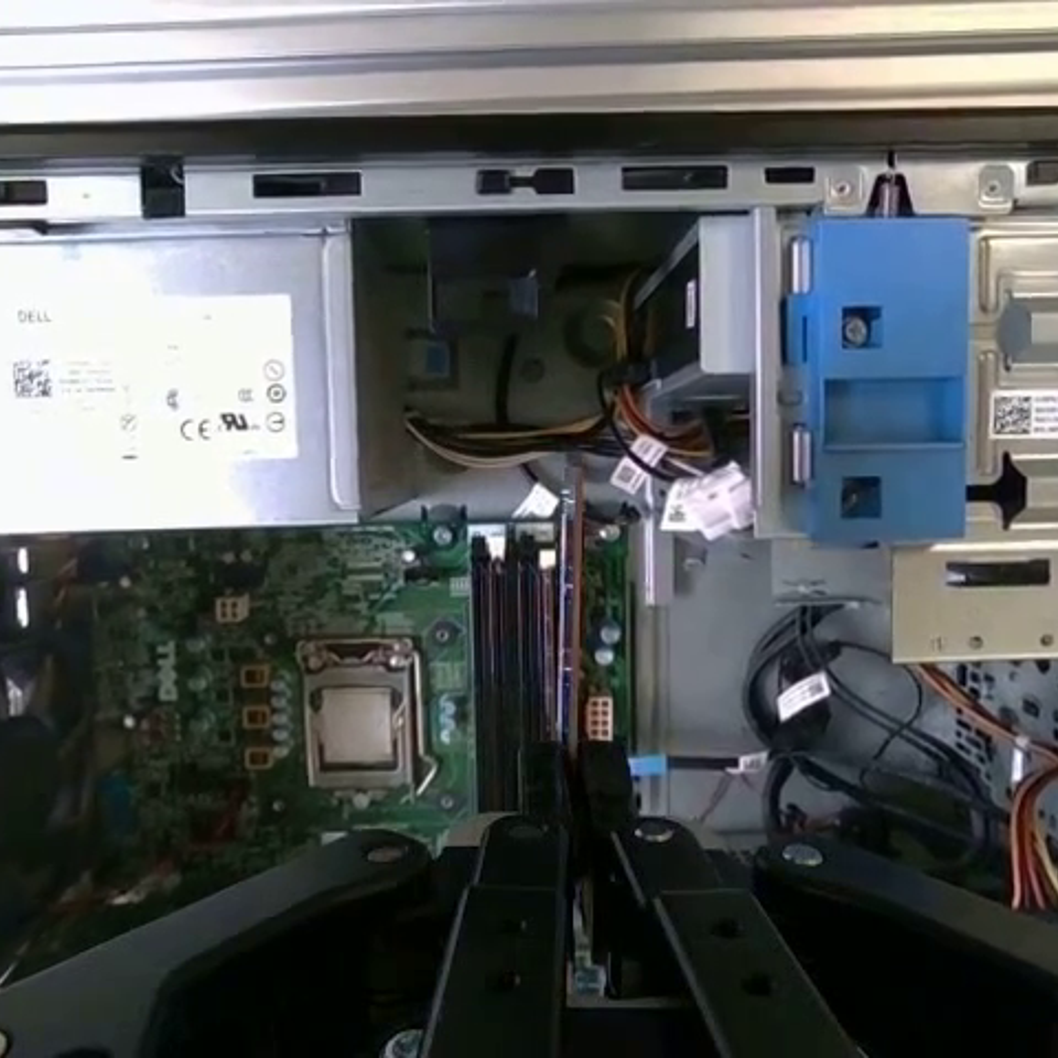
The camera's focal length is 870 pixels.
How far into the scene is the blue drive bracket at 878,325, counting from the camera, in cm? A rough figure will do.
22 cm.
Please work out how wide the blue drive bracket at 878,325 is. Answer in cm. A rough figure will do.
4 cm.
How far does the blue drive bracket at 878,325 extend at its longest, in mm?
82 mm.
